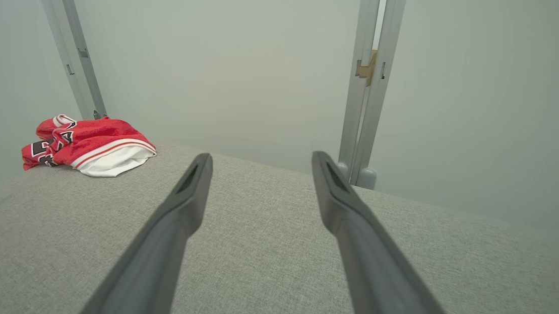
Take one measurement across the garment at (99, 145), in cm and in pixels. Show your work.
Actual size ≈ 24.4 cm
Edges: (31, 143), (156, 148)
Apparent size = sqrt((156 - 31)^2 + (148 - 143)^2) = 125 px
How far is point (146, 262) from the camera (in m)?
0.063
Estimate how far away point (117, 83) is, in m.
0.946
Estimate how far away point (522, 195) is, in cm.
49.0
